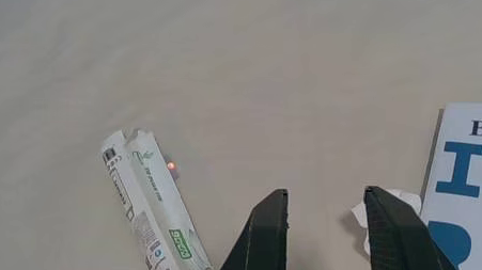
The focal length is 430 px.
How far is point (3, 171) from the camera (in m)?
0.334
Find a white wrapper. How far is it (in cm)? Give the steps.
Location: (170, 245)
Opposite edges: (132, 228), (183, 206)
Apparent size = √((183 - 132)² + (228 - 206)²) = 56 px
Actual size ≈ 3.6 cm
Distance from the camera = focal length × actual size / apparent size = 430 × 3.6 / 56 = 27.6 cm
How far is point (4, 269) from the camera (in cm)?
28.8
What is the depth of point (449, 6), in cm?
35.2
